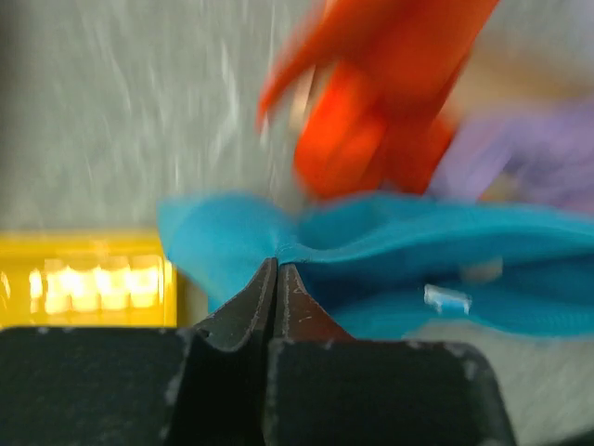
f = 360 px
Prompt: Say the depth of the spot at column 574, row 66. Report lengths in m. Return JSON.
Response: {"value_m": 0.541}

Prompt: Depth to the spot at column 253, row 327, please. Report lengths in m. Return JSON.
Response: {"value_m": 0.080}

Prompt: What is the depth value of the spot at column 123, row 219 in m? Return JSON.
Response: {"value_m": 0.365}

